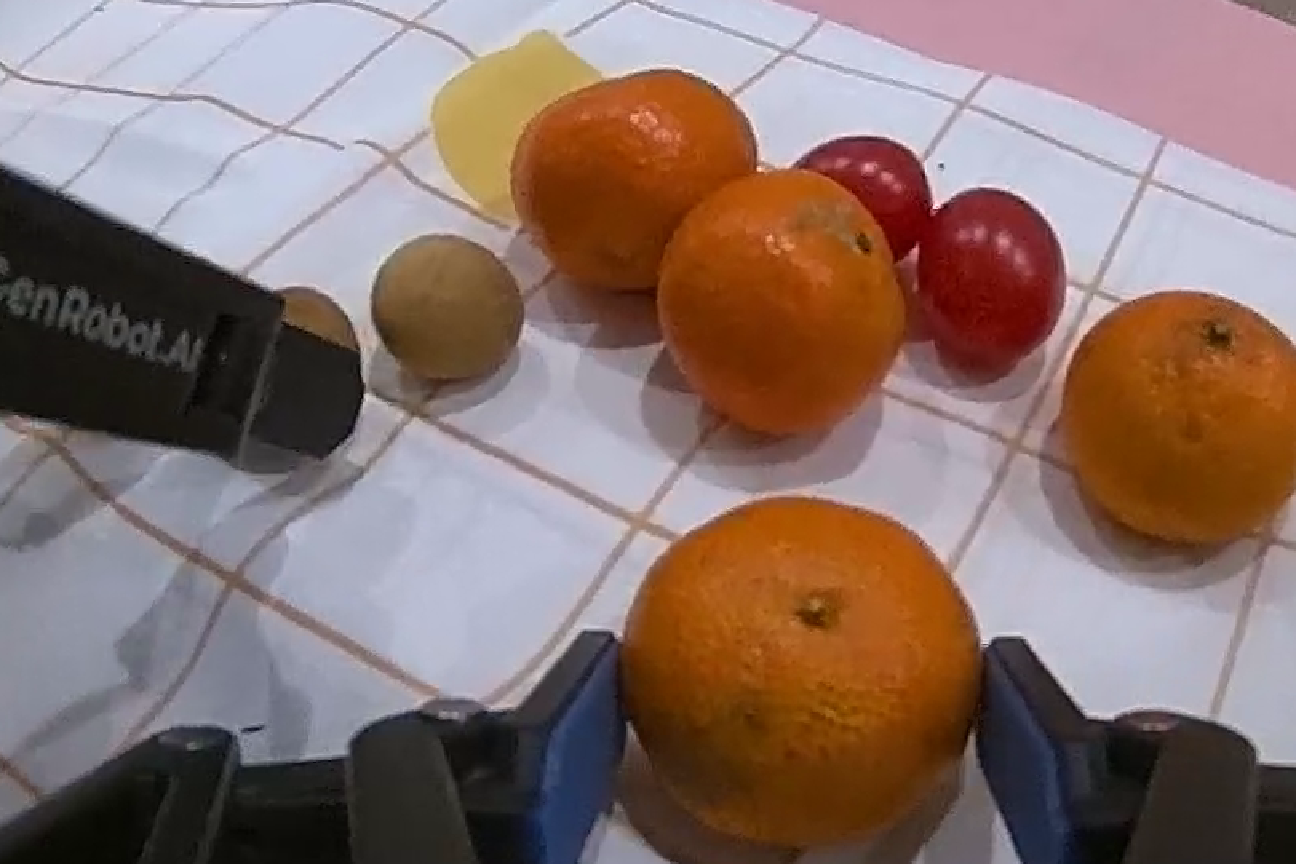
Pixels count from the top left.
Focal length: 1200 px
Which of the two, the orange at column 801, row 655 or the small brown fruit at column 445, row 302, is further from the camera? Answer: The small brown fruit
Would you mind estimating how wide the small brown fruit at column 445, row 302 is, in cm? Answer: ~2.8 centimeters
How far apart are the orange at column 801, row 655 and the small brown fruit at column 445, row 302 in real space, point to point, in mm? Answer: ~111 millimeters
